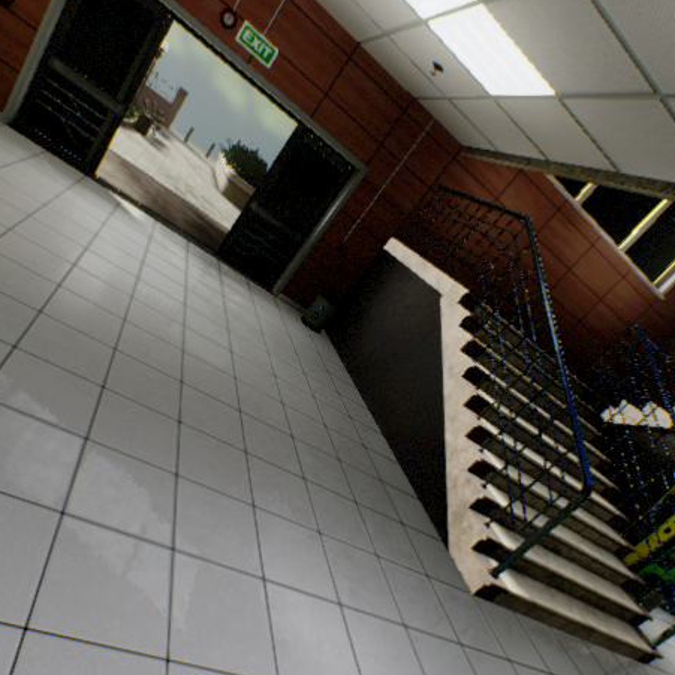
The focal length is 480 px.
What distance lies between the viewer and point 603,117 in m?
4.04

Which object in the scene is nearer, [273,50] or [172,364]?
[172,364]

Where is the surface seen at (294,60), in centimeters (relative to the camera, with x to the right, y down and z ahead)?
(-59, -342, 628)

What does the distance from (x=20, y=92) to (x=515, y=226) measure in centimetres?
710

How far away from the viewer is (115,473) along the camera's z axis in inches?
85.1

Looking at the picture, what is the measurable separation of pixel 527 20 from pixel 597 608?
502 cm

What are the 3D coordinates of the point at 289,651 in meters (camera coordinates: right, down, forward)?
(-0.21, 1.38, 1.98)

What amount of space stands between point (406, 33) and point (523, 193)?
3578 mm

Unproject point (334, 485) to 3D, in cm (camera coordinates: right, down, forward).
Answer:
(-4, 113, 356)

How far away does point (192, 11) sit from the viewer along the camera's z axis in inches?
227

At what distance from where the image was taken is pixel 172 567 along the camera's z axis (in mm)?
1930

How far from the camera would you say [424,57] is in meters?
5.37

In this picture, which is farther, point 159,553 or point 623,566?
point 623,566

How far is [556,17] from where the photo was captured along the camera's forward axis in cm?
337

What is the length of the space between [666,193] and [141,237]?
16.6ft

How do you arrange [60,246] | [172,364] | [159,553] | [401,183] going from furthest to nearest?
[401,183]
[60,246]
[172,364]
[159,553]

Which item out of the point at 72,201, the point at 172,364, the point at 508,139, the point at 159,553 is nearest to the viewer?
the point at 159,553

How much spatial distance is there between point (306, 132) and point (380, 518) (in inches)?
212

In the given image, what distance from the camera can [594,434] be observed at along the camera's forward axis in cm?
621

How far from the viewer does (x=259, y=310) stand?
6.24 m

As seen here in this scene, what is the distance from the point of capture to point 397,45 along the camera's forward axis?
5.59 metres

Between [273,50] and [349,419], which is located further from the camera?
[273,50]

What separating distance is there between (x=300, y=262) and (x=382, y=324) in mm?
1643
